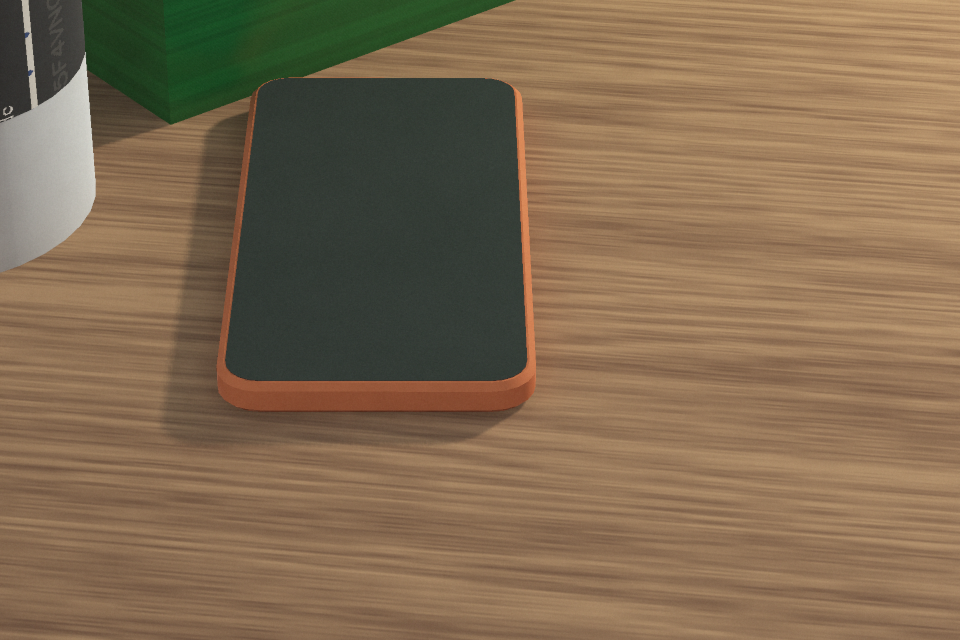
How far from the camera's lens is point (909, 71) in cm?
74.9

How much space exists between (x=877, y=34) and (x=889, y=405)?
0.187 meters

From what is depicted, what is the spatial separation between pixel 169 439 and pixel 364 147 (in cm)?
12.5

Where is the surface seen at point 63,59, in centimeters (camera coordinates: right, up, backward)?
(-10.0, 6.2, -64.8)

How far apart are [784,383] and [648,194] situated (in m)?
0.090

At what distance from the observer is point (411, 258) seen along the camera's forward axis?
25.48 inches

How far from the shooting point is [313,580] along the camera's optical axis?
556 mm

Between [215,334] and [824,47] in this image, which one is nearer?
[215,334]

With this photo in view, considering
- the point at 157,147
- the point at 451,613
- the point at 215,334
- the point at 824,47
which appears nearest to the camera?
the point at 451,613

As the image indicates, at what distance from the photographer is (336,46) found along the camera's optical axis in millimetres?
746

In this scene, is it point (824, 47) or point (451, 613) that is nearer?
point (451, 613)

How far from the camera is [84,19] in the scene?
0.737m

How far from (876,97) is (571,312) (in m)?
0.140

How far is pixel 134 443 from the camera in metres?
0.596

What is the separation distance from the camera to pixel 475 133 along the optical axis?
2.296 ft

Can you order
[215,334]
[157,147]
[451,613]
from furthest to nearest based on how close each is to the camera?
[157,147], [215,334], [451,613]

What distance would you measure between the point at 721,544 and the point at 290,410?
0.104m

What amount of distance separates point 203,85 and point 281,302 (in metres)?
0.112

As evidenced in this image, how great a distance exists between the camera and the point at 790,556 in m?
0.564

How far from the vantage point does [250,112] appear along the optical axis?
0.711 metres

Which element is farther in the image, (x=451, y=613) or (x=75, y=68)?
(x=75, y=68)

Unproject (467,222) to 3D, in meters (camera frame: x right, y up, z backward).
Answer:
(-0.003, 0.024, -0.662)

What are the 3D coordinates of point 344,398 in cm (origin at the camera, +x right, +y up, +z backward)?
(-3.0, -1.8, -60.3)
